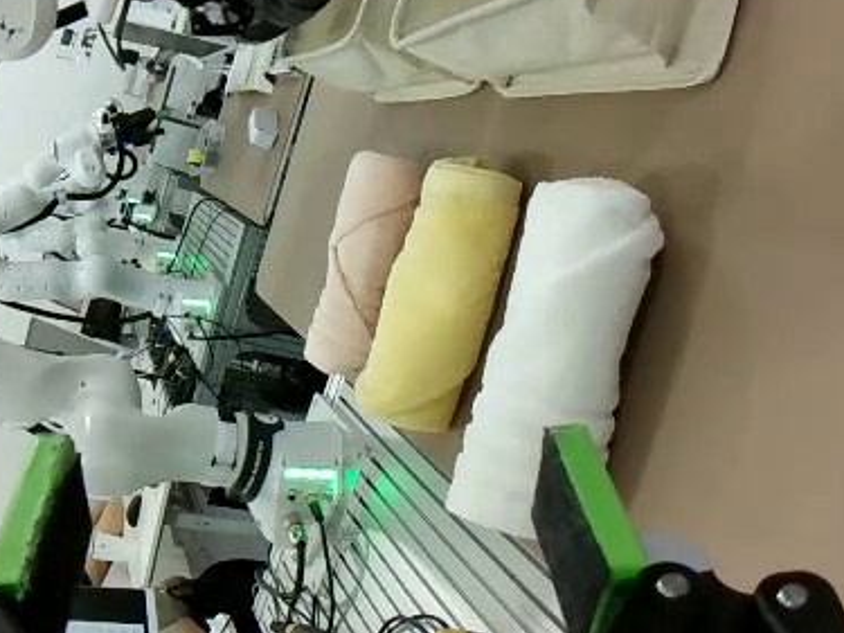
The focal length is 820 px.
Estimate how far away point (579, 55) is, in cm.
49.9
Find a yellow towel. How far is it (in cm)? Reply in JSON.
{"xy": [444, 280], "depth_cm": 61.4}
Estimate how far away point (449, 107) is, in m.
0.819
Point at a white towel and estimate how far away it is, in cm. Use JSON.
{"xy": [593, 230], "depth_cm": 44.2}
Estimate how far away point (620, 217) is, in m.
0.440
